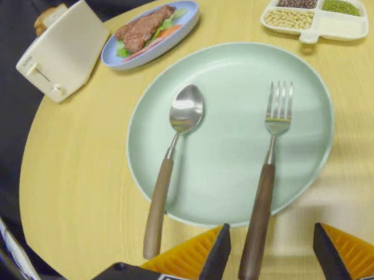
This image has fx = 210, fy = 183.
Please determine whether the pale green plate at pixel <231, 178> is closer to the camera than the spot at pixel <109, 65>. -> Yes.
Camera distance of the spoon at pixel <187, 108> (centimetres)? Just the number. -> 23.3
Would you say the fork at pixel <267, 171> is behind the spot at pixel <140, 168>, depth-wise, from the camera's view? -> No.
